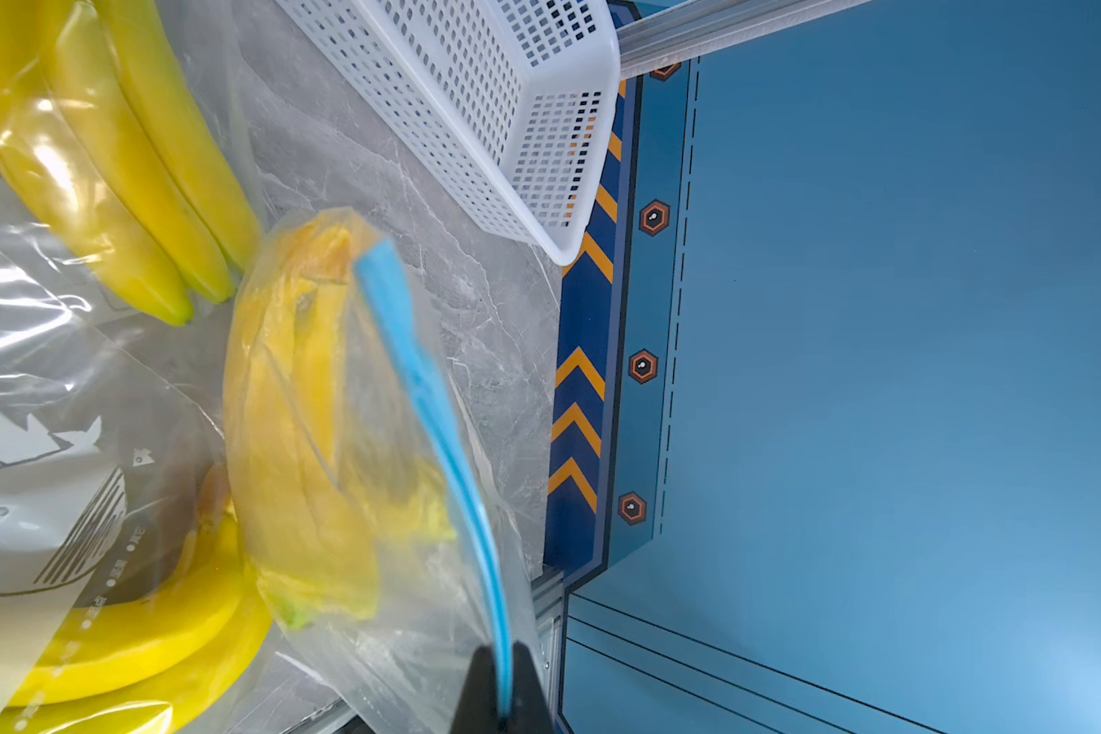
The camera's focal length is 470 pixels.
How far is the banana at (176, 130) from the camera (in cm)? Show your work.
True size ≈ 3.1 cm
Endpoints: (152, 142), (203, 118)
Size in pixels = √((203 - 152)² + (142 - 118)²) = 56 px
Depth = focal length × true size / size in pixels = 470 × 3.1 / 56 = 26.0 cm
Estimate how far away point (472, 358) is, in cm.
52.6
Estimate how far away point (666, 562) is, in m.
0.666
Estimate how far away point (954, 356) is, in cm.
48.3
